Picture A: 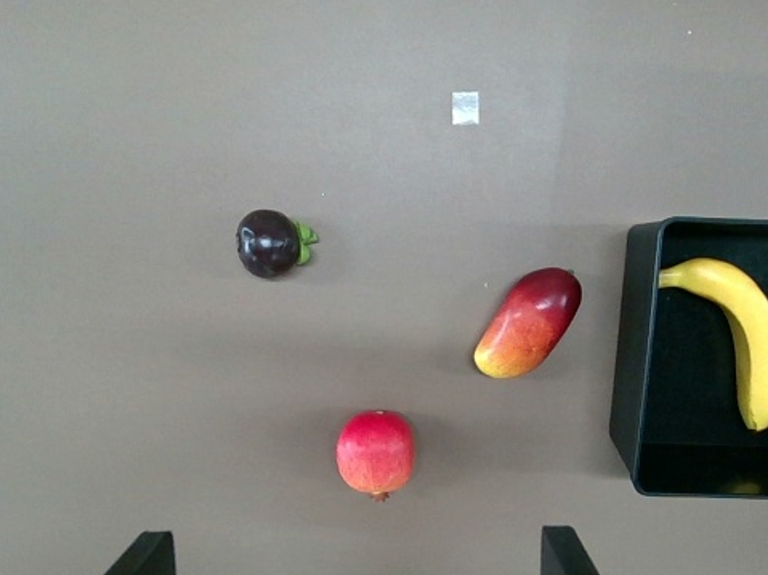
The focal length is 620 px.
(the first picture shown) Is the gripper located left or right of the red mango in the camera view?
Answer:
Left.
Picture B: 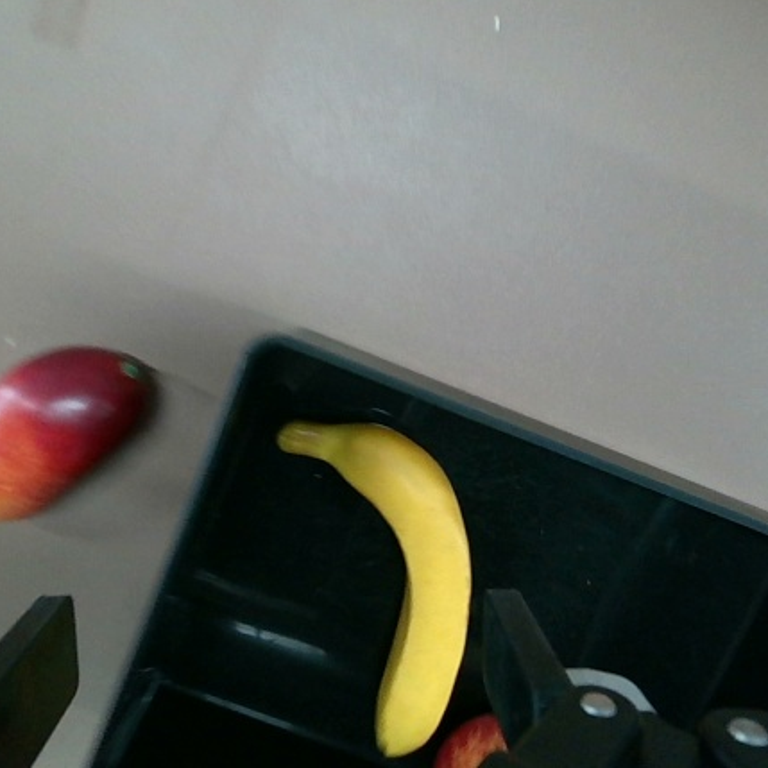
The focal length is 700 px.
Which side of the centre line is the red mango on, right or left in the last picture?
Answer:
Left.
